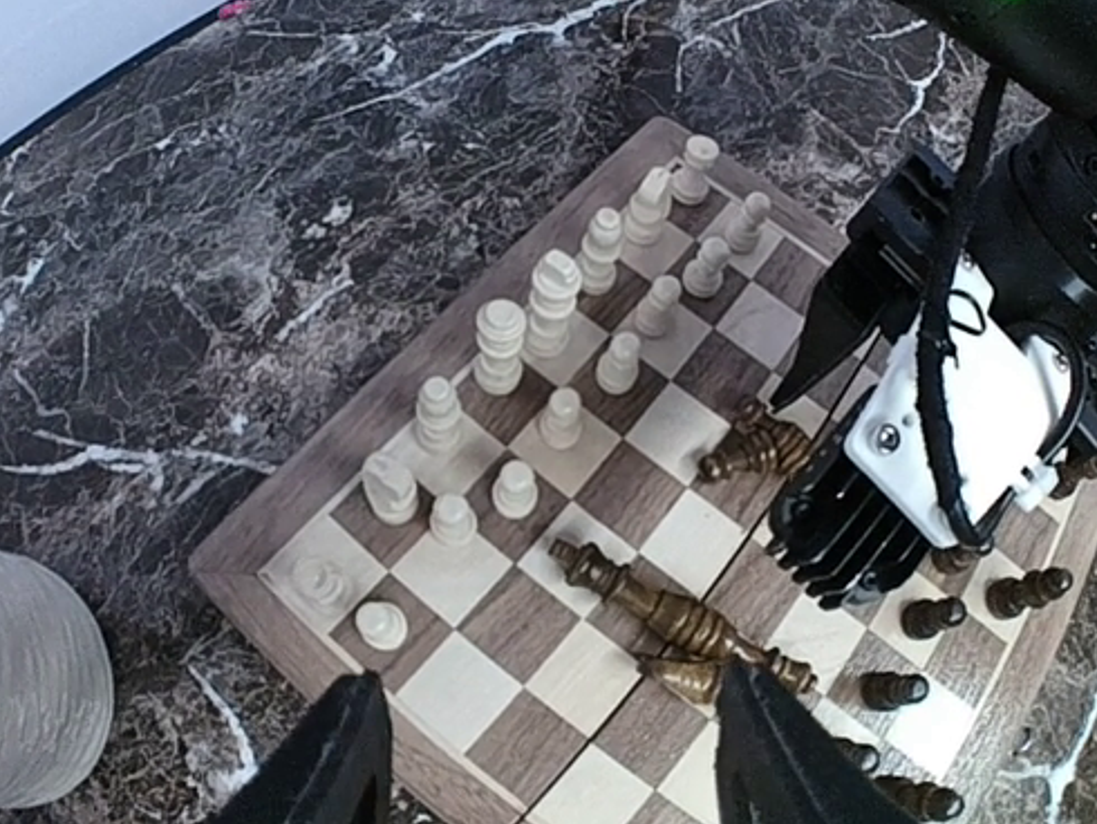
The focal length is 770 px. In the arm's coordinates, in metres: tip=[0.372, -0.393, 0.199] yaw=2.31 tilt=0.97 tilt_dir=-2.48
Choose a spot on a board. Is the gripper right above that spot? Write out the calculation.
Board: at (533, 731)
Spot straight below the gripper: (500, 717)
Offset right in the picture ≈ 0.011 m
Offset up in the picture ≈ -0.004 m
Picture right, in the arm's axes = (cos(yaw), sin(yaw)) = (cos(2.31), sin(2.31)) = (-0.674, 0.739)
Picture up, in the arm's axes = (-sin(yaw), cos(yaw)) = (-0.739, -0.674)
Move = offset right * picture right + offset up * picture up = 0.011 * (-0.674, 0.739) + (-0.004) * (-0.739, -0.674) = (-0.004, 0.011) m
New position = tip + move = (0.372, -0.393) + (-0.004, 0.011) = (0.368, -0.382) m
Length of the move = sqrt((-0.004)^2 + 0.011^2) = 0.012 m
Lined up (within 0.02 m)? 0.012 < 0.02, so yes
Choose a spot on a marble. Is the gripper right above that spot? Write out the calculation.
Marble: at (115, 328)
Spot straight below the gripper: (500, 717)
Offset right in the picture ≈ -0.175 m
Offset up in the picture ≈ 0.151 m
Picture right, in the arm's axes = (cos(yaw), sin(yaw)) = (cos(2.31), sin(2.31)) = (-0.674, 0.739)
Picture up, in the arm's axes = (-sin(yaw), cos(yaw)) = (-0.739, -0.674)
Move = offset right * picture right + offset up * picture up = -0.175 * (-0.674, 0.739) + 0.151 * (-0.739, -0.674) = (0.006, -0.231) m
New position = tip + move = (0.372, -0.393) + (0.006, -0.231) = (0.378, -0.624) m
Length of the move = sqrt(0.006^2 + (-0.231)^2) = 0.231 m
Lined up (within 0.02 m)? 0.231 >= 0.02, so no
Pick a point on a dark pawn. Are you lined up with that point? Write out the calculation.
Dark pawn: at (885, 693)
Spot straight below the gripper: (500, 717)
Offset right in the picture ≈ 0.131 m
Offset up in the picture ≈ -0.002 m
Picture right, in the arm's axes = (cos(yaw), sin(yaw)) = (cos(2.31), sin(2.31)) = (-0.674, 0.739)
Picture up, in the arm's axes = (-sin(yaw), cos(yaw)) = (-0.739, -0.674)
Move = offset right * picture right + offset up * picture up = 0.131 * (-0.674, 0.739) + (-0.002) * (-0.739, -0.674) = (-0.087, 0.098) m
New position = tip + move = (0.372, -0.393) + (-0.087, 0.098) = (0.285, -0.295) m
Length of the move = sqrt((-0.087)^2 + 0.098^2) = 0.131 m
Lined up (within 0.02 m)? 0.131 >= 0.02, so no
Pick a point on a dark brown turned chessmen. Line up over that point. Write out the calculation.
Dark brown turned chessmen: at (1039, 587)
Spot straight below the gripper: (500, 717)
Offset right in the picture ≈ 0.192 m
Offset up in the picture ≈ 0.025 m
Picture right, in the arm's axes = (cos(yaw), sin(yaw)) = (cos(2.31), sin(2.31)) = (-0.674, 0.739)
Picture up, in the arm's axes = (-sin(yaw), cos(yaw)) = (-0.739, -0.674)
Move = offset right * picture right + offset up * picture up = 0.192 * (-0.674, 0.739) + 0.025 * (-0.739, -0.674) = (-0.148, 0.125) m
New position = tip + move = (0.372, -0.393) + (-0.148, 0.125) = (0.224, -0.268) m
Length of the move = sqrt((-0.148)^2 + 0.125^2) = 0.194 m
Lined up before the move (within 0.02 m)? 0.194 >= 0.02, so no
